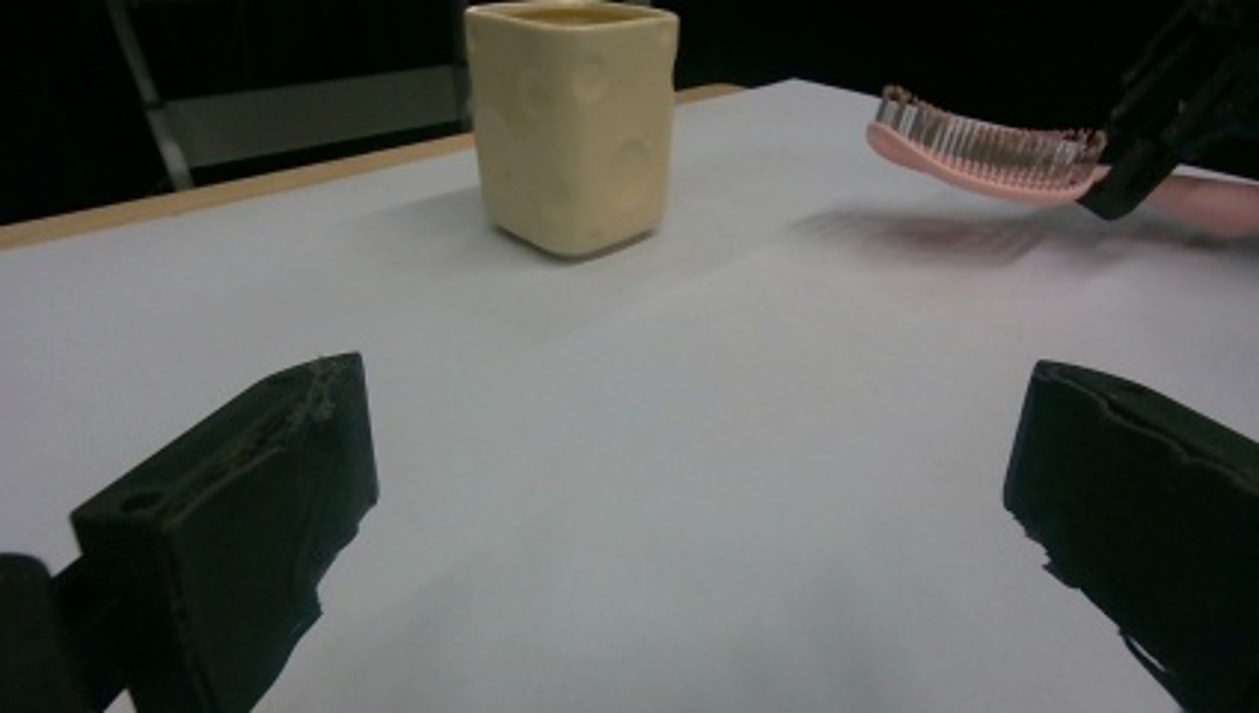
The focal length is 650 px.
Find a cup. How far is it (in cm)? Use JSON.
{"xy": [571, 57], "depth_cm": 27.1}
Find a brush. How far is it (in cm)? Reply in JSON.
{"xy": [1034, 167], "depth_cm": 32.5}
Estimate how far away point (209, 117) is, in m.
1.457
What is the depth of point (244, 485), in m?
0.062
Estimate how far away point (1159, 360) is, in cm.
27.7
